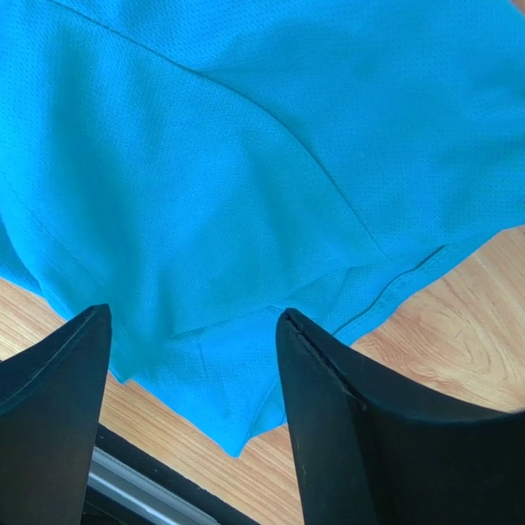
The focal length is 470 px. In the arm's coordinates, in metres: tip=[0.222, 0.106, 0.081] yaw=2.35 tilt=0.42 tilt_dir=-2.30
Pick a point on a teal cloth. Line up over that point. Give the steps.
Teal cloth: pixel (225, 164)
Spot straight below the gripper: (196, 239)
Error right in the picture ≈ 0.013 m
Error up in the picture ≈ 0.033 m
Picture right, in the arm's axes = (cos(yaw), sin(yaw)) = (cos(2.35), sin(2.35)) = (-0.703, 0.711)
Picture up, in the arm's axes = (-sin(yaw), cos(yaw)) = (-0.711, -0.703)
Move = error right * picture right + error up * picture up = 0.013 * (-0.703, 0.711) + 0.033 * (-0.711, -0.703) = (-0.033, -0.014) m
Target = tip + move = (0.222, 0.106) + (-0.033, -0.014) = (0.189, 0.092) m
Distance to move = sqrt((-0.033)^2 + (-0.014)^2) = 0.036 m
Lined up before the move (within 0.02 m)? 0.036 >= 0.02, so no
